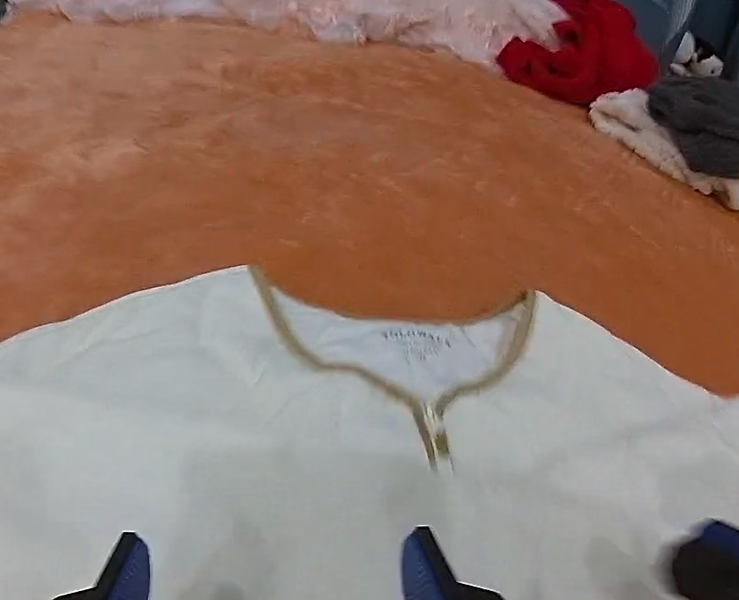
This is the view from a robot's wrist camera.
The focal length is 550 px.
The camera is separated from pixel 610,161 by 784 millimeters.
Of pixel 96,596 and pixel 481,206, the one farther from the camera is pixel 481,206.
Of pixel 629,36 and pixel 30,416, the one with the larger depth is pixel 629,36.
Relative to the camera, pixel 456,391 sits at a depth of 285 millimeters.
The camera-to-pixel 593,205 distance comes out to 595 millimeters.
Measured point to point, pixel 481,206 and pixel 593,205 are 185 millimeters apart.
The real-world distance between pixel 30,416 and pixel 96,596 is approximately 154 millimeters.
